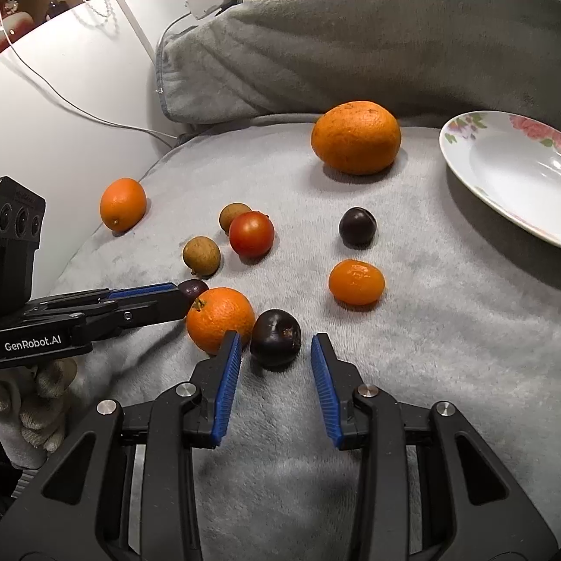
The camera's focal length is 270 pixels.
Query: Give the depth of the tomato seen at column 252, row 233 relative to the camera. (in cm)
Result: That's 17.0 centimetres.
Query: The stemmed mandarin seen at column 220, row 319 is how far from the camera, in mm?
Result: The depth is 127 millimetres.
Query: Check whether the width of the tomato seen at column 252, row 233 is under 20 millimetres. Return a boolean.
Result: False
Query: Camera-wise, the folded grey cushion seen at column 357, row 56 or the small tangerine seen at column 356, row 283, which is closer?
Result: The small tangerine is closer to the camera.
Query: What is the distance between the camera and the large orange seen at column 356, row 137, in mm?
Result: Approximately 167 millimetres.
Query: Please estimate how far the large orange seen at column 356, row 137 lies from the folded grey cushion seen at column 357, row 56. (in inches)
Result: It comes to 5.0 inches.
